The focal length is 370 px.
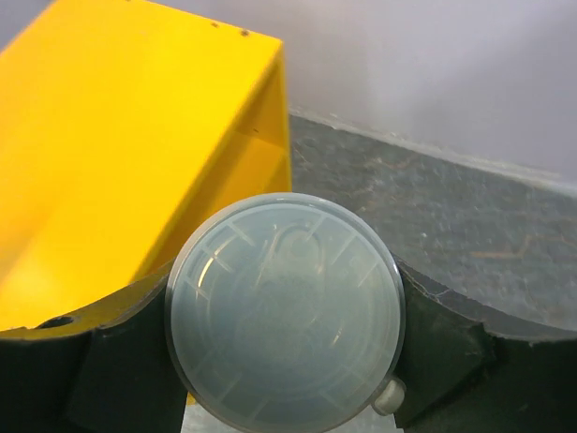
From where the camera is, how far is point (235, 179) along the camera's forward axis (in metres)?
0.46

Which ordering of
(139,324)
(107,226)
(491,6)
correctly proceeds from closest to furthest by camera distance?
(139,324), (107,226), (491,6)

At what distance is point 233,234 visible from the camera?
0.326 ft

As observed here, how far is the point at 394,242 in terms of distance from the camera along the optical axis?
24.13 inches

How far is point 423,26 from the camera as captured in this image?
481 mm

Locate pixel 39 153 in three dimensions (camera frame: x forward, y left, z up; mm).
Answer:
(291, 199, 51)

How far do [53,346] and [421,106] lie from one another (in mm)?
638

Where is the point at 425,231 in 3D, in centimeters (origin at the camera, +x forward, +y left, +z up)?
(61.9, -23.3, -2.5)

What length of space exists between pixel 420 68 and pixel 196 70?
36.5 centimetres

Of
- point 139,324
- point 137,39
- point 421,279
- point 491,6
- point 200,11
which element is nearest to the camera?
point 139,324

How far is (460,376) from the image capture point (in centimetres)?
6.8

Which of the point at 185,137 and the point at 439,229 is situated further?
the point at 439,229

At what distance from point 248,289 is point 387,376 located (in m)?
0.04

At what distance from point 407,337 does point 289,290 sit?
0.04 m

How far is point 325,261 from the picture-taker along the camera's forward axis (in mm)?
97

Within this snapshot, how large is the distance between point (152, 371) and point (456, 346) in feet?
0.22

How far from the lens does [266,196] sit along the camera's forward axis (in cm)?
10.3

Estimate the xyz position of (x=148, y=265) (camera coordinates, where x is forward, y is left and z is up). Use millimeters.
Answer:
(256, 98, -34)

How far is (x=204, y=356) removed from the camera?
9.3cm

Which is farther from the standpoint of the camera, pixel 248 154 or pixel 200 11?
pixel 200 11

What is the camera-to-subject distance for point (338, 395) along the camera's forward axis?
0.09 m

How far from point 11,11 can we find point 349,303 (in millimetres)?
842

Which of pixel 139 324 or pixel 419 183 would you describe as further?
pixel 419 183
